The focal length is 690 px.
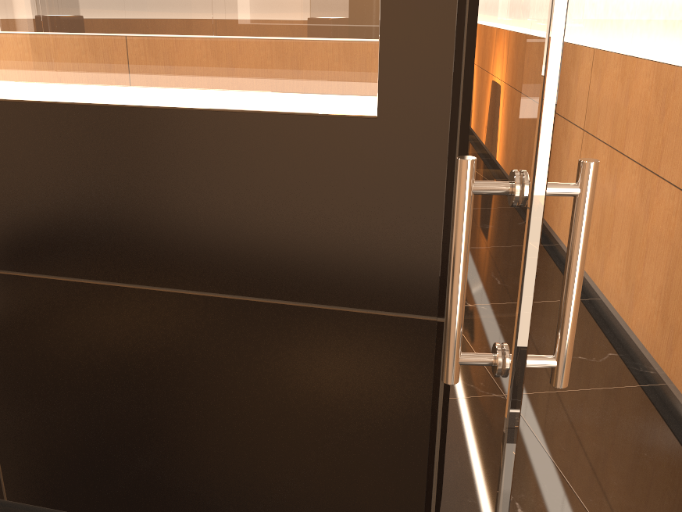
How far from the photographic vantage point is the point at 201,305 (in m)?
1.98

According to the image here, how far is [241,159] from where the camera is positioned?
180cm

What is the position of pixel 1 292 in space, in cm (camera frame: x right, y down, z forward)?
(-104, 11, 213)

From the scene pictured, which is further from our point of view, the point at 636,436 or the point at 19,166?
the point at 636,436

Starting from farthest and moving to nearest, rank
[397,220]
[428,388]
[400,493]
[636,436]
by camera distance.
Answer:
[636,436] > [400,493] > [428,388] > [397,220]

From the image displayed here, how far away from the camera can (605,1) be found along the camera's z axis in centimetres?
421

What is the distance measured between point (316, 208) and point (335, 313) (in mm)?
299

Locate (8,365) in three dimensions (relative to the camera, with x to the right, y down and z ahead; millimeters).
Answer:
(-1066, 351, 2218)

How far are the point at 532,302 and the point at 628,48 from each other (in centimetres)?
346

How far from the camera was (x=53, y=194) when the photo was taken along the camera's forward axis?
1.96 meters

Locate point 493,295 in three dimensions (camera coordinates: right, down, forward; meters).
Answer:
(0.22, 0.06, 1.02)

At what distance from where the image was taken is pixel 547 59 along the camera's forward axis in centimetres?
75

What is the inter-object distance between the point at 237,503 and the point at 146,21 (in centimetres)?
146

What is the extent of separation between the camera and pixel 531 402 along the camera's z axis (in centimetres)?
317

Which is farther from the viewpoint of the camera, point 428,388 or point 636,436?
point 636,436

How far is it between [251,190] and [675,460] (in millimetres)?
2094

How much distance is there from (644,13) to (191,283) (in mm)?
2900

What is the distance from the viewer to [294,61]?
1685 mm

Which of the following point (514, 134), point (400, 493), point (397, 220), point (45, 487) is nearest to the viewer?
point (514, 134)

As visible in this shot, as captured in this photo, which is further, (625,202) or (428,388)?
(625,202)

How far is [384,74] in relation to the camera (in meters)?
1.64

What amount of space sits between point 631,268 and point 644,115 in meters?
0.79

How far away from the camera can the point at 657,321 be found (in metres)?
3.33
